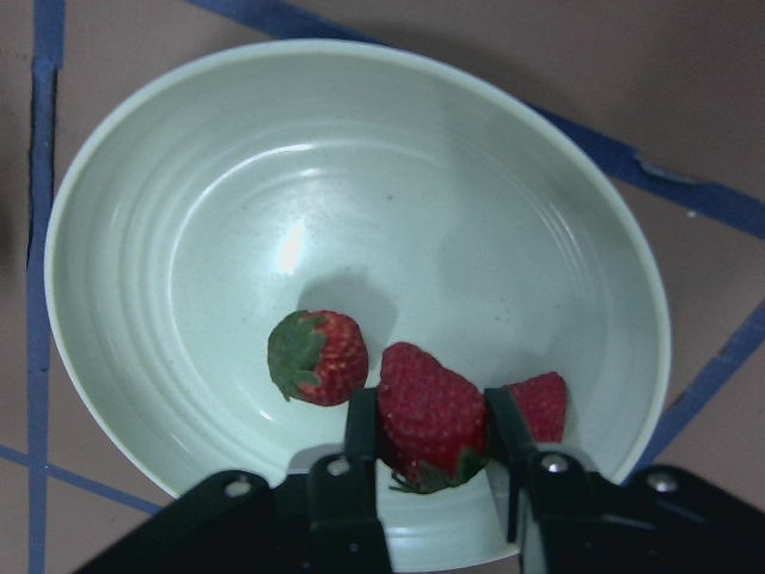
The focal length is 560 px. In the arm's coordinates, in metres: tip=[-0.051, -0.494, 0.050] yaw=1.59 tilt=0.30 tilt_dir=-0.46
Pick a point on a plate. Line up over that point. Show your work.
Plate: at (360, 179)
Going straight down, the gripper lands at: (432, 421)
Gap right in the image ~ -0.025 m
Gap up in the image ~ 0.059 m
Image right, in the arm's axes = (cos(yaw), sin(yaw)) = (cos(1.59), sin(1.59)) = (-0.019, 1.000)
Image up, in the arm's axes = (-sin(yaw), cos(yaw)) = (-1.000, -0.019)
Move = gap right * image right + gap up * image up = -0.025 * (-0.019, 1.000) + 0.059 * (-1.000, -0.019) = (-0.059, -0.026) m
New position = tip + move = (-0.051, -0.494) + (-0.059, -0.026) = (-0.110, -0.520) m
Distance to move = sqrt((-0.059)**2 + (-0.026)**2) = 0.064 m
Lined up to begin with (within 0.02 m)? 0.064 >= 0.02, so no
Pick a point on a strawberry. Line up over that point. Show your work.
Strawberry: at (317, 349)
Going straight down, the gripper lands at: (432, 421)
Gap right in the image ~ -0.036 m
Gap up in the image ~ 0.013 m
Image right, in the arm's axes = (cos(yaw), sin(yaw)) = (cos(1.59), sin(1.59)) = (-0.019, 1.000)
Image up, in the arm's axes = (-sin(yaw), cos(yaw)) = (-1.000, -0.019)
Move = gap right * image right + gap up * image up = -0.036 * (-0.019, 1.000) + 0.013 * (-1.000, -0.019) = (-0.012, -0.036) m
New position = tip + move = (-0.051, -0.494) + (-0.012, -0.036) = (-0.063, -0.530) m
Distance to move = sqrt((-0.012)**2 + (-0.036)**2) = 0.038 m
Lined up to begin with (within 0.02 m)? 0.038 >= 0.02, so no
